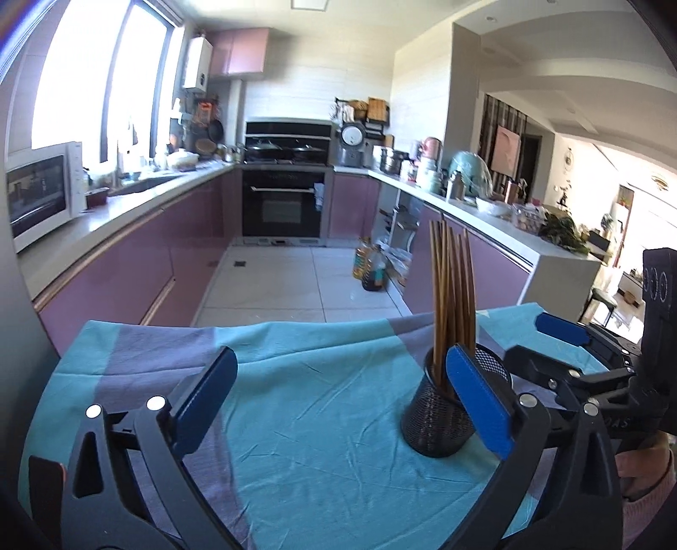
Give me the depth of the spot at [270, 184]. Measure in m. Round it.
2.11 metres.
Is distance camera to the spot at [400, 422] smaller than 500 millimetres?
Yep.
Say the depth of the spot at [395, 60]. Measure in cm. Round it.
211 centimetres.
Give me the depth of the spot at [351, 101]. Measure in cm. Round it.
228 centimetres.
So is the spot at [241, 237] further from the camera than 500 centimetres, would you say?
Nope.
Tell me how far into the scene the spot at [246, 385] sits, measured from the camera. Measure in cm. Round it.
25 centimetres.
